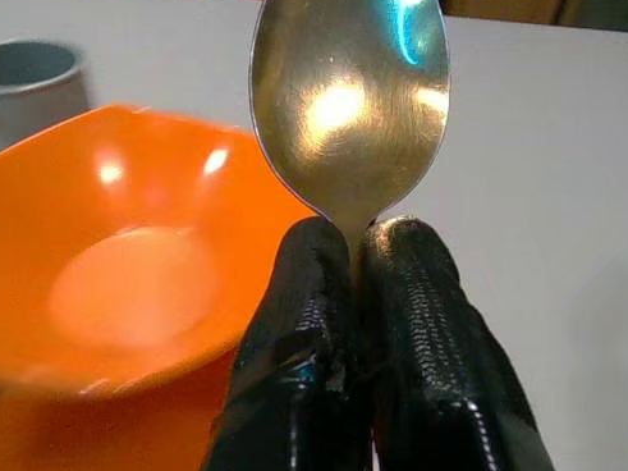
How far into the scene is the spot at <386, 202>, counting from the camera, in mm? 112 millimeters.
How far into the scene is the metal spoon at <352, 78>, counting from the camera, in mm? 113 millimeters.
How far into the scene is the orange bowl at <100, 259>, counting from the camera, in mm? 278 millimeters.
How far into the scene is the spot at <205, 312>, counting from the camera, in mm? 255 millimeters.
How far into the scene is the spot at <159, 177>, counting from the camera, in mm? 297 millimeters.
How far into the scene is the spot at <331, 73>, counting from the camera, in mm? 113 millimeters.
